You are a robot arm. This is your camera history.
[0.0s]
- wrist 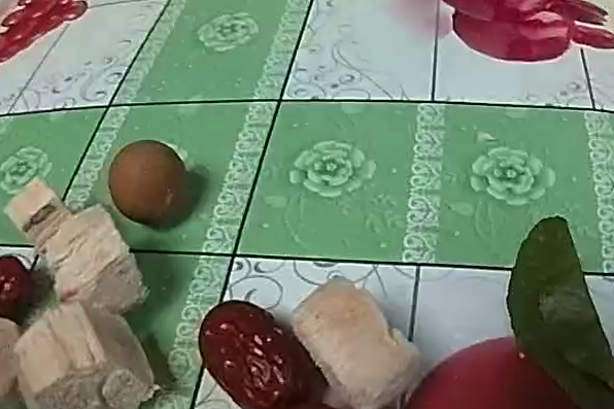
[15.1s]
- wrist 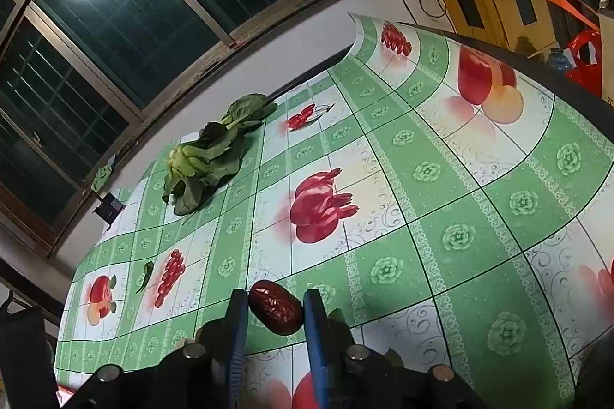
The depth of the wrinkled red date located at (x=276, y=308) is 113 mm.
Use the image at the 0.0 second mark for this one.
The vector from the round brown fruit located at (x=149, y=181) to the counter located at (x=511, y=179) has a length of 92 mm.
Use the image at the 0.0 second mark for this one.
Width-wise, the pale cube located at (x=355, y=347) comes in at 17 mm.
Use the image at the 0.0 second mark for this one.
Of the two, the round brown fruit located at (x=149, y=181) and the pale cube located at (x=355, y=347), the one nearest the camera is the pale cube.
